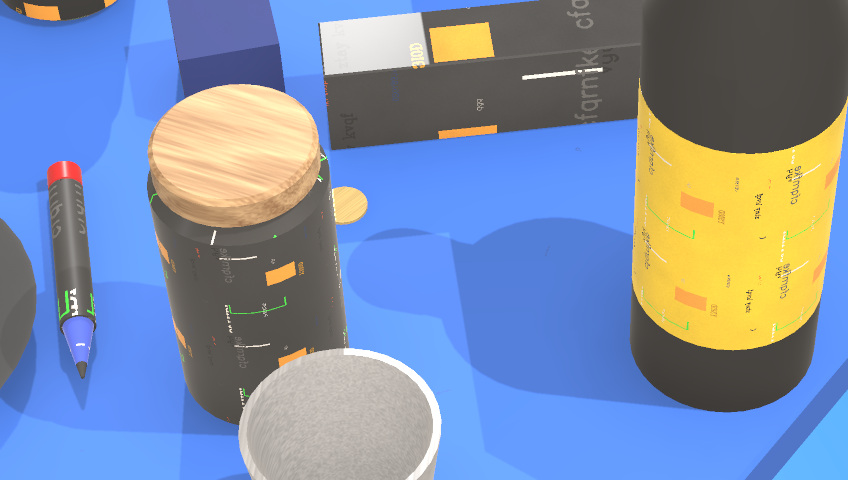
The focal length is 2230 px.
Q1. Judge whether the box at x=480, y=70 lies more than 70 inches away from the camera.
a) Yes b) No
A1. b)

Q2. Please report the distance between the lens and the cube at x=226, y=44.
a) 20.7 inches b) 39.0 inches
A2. b)

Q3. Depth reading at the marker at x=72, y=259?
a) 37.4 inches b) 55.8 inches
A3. a)

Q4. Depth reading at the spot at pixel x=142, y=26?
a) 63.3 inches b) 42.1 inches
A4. b)

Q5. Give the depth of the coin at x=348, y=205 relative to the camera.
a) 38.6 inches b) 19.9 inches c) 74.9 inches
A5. a)

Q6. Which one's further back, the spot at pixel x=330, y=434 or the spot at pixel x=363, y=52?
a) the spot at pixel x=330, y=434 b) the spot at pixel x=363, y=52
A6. b)

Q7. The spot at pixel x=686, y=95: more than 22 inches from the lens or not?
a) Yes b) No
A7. a)

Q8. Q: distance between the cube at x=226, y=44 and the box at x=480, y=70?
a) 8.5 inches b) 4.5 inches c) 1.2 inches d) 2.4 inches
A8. b)

